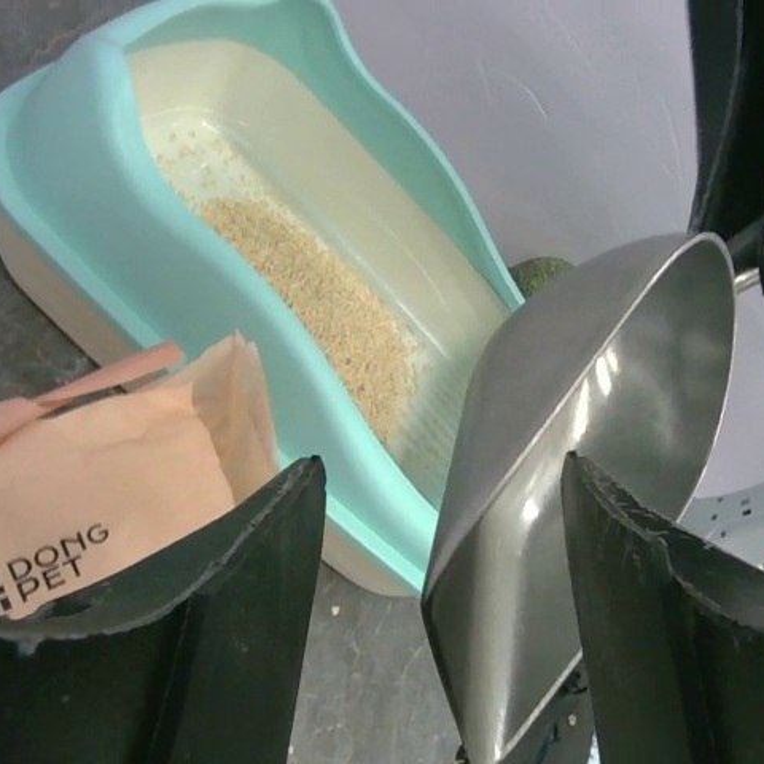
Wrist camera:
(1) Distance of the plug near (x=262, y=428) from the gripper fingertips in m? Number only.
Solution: plug not visible
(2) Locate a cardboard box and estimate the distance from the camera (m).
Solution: not visible
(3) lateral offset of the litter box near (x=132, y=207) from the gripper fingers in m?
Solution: left: 0.170
